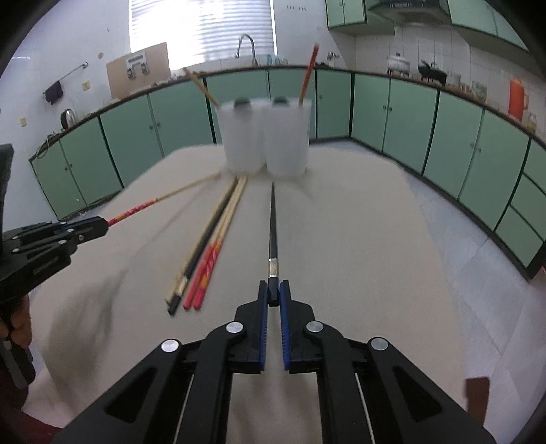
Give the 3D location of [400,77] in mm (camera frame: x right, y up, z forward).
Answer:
(986, 1202, 1060)

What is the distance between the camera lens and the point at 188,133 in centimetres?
140.2

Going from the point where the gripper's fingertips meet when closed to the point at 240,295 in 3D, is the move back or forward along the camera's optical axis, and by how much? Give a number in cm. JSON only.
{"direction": "forward", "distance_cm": 5.3}

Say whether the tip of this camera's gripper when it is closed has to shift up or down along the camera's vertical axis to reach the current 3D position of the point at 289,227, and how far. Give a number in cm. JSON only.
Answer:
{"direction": "up", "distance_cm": 4.2}

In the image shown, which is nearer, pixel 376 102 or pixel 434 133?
pixel 434 133

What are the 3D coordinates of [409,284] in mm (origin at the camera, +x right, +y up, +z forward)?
(136, -51, 172)

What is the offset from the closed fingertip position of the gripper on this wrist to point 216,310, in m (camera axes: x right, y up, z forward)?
(-0.050, -0.032, 0.042)

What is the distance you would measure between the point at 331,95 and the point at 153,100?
5.041 feet

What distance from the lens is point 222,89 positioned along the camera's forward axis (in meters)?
1.268

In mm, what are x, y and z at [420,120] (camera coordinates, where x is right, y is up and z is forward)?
(1091, 828, 1097)

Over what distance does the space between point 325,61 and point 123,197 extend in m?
2.543

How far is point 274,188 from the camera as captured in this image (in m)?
0.314

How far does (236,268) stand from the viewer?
20.5 centimetres

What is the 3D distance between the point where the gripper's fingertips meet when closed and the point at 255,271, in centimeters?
7.5

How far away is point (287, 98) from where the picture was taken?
147.7 centimetres

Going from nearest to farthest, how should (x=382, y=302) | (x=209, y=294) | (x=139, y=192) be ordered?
1. (x=382, y=302)
2. (x=209, y=294)
3. (x=139, y=192)

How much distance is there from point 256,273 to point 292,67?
1782mm

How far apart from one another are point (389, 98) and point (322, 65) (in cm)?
69.4

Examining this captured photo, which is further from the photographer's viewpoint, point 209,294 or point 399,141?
point 399,141

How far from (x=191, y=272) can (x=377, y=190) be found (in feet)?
0.956

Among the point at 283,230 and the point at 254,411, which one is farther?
the point at 283,230

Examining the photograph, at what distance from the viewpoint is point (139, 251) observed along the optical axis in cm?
23.1

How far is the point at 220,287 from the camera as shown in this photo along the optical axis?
18.9 centimetres

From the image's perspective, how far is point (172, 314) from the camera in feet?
0.543

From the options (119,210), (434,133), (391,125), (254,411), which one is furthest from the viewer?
(391,125)

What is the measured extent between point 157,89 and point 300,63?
154.6 centimetres

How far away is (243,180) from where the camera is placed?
340 mm
